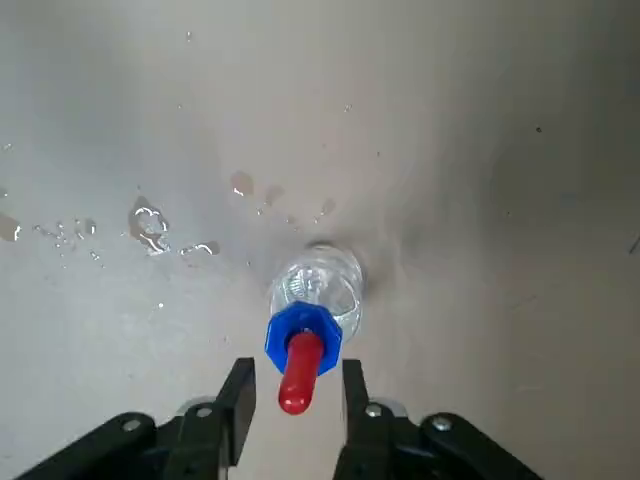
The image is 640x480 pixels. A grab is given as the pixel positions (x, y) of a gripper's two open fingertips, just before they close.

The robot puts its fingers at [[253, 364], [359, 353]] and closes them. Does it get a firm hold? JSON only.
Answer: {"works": true}

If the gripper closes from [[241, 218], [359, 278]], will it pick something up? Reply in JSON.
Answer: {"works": false, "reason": "misses"}

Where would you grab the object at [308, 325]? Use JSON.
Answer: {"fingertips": [[246, 354], [365, 349]]}

